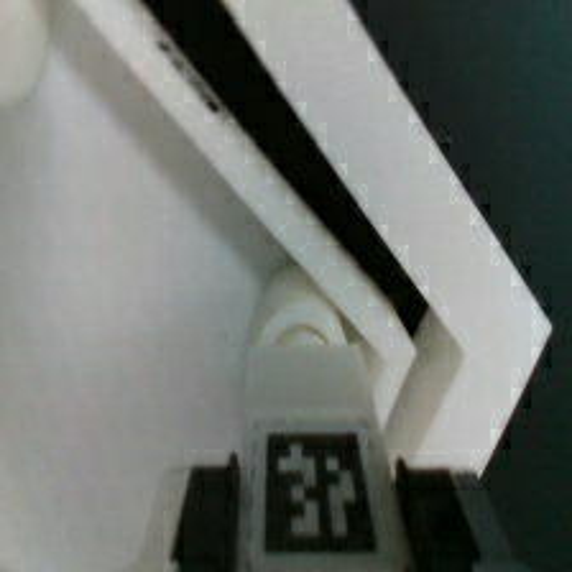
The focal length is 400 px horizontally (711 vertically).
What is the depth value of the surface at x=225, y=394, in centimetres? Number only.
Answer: 15.2
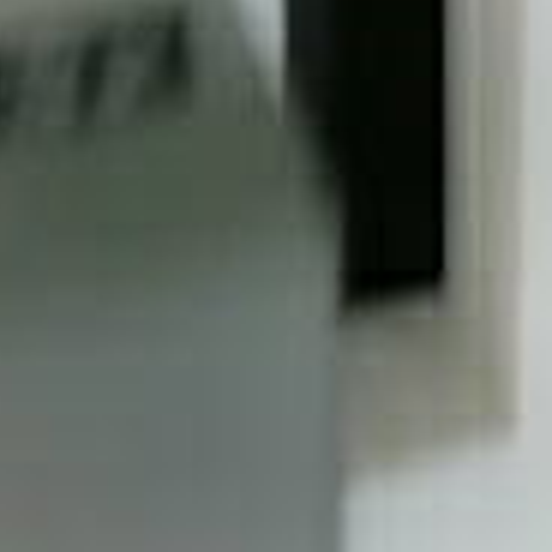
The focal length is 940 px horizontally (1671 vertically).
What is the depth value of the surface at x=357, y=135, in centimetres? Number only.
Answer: 15.8
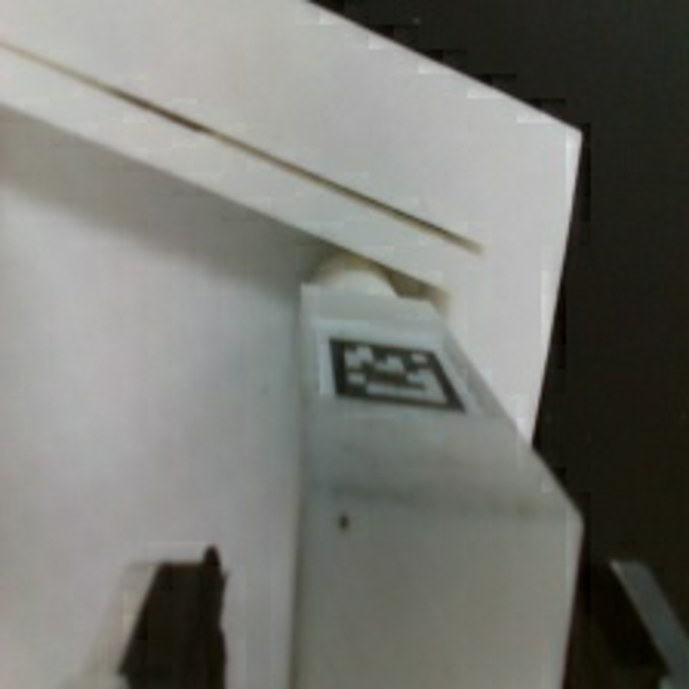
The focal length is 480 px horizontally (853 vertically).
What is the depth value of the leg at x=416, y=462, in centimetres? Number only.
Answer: 6.0
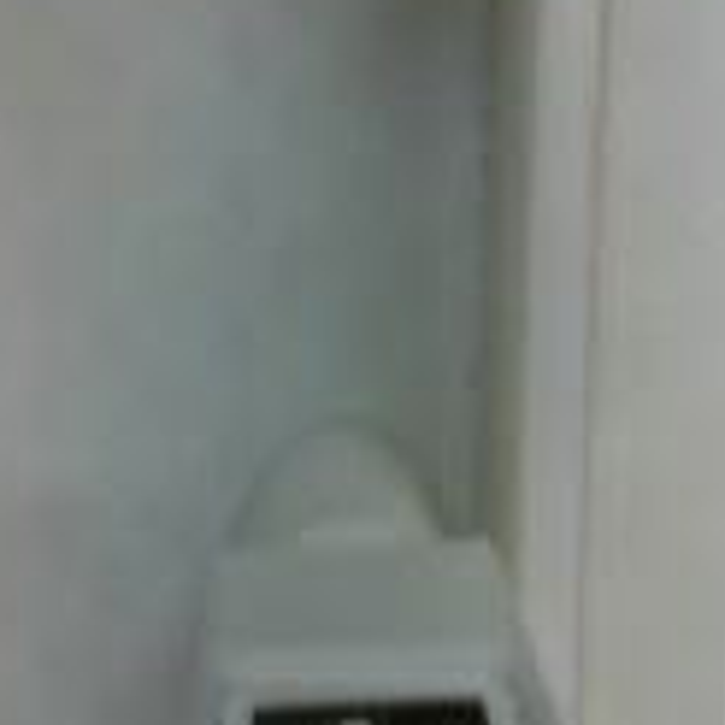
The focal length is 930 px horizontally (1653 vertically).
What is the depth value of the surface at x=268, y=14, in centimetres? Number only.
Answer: 12.2
